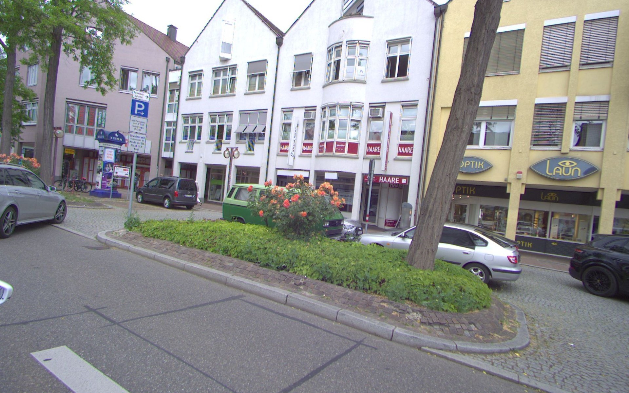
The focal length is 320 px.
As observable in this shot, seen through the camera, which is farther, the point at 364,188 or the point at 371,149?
the point at 364,188

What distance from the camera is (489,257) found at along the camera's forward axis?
794 centimetres

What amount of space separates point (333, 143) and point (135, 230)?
12927 millimetres

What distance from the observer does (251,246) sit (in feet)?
20.7

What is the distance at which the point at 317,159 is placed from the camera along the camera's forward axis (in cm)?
1984

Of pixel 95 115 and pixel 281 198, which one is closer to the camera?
pixel 281 198

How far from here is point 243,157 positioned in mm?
23234

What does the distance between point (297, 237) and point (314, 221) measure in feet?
2.04

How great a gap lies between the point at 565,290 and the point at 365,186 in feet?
45.9

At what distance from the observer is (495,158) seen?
597 inches

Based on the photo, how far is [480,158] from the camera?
15352mm

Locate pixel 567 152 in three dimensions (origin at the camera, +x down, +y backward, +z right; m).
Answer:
(-2.17, -13.73, 10.69)

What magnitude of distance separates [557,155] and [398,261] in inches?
485

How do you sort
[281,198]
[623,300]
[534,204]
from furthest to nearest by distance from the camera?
[534,204]
[623,300]
[281,198]

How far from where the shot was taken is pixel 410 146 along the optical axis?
56.8 ft

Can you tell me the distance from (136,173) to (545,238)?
34.1 metres

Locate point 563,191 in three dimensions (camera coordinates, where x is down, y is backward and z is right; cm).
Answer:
(-63, -1560, 1197)

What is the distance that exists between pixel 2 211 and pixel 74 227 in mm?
2979

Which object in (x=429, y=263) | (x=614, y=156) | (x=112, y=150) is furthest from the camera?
(x=112, y=150)

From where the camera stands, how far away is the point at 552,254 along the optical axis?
15912 millimetres

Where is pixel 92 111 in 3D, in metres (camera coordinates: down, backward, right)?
(-8.16, -29.13, -20.09)

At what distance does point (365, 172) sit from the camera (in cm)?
1840

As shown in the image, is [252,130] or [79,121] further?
[79,121]
